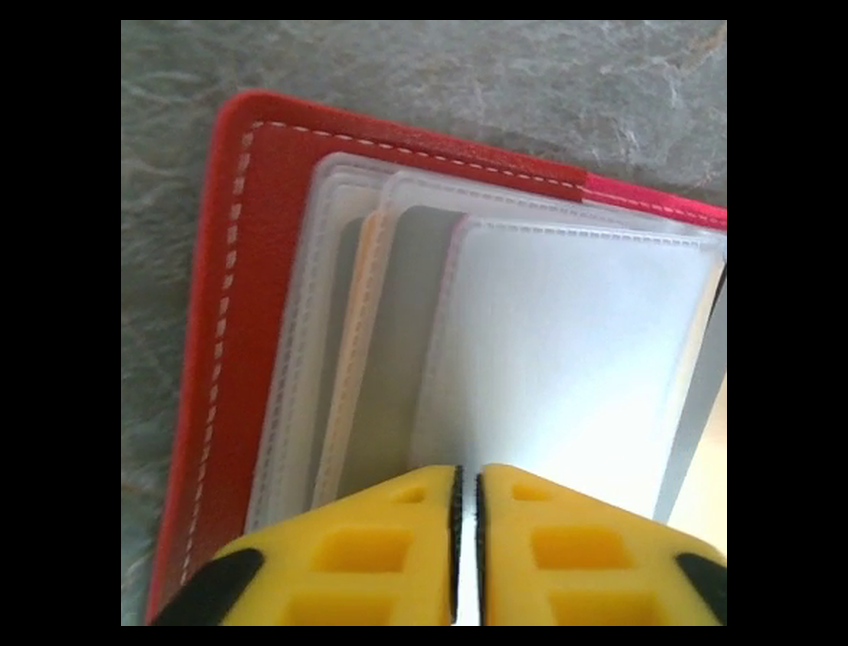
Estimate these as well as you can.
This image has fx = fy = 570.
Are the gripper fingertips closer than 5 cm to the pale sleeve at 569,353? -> yes
